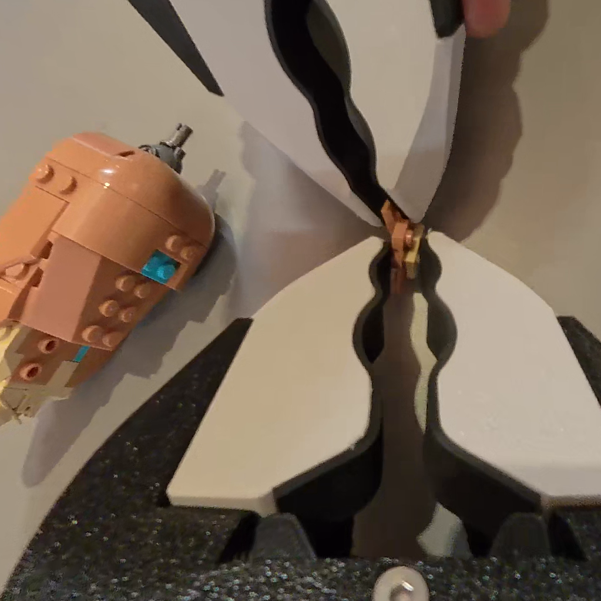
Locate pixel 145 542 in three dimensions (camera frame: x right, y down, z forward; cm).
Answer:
(-1.8, 2.9, 6.6)

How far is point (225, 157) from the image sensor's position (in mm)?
185

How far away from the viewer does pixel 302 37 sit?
0.118 meters

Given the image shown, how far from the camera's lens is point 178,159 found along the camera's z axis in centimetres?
16.3

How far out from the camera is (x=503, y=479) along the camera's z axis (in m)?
0.062

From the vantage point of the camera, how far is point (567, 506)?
0.058m

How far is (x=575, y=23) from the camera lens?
6.03 inches

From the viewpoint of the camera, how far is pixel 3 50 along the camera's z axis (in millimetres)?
233

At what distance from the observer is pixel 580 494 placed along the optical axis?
58 mm

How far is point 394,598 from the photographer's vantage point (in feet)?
0.175

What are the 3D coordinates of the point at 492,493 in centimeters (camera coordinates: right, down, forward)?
(2.7, 2.7, 6.4)
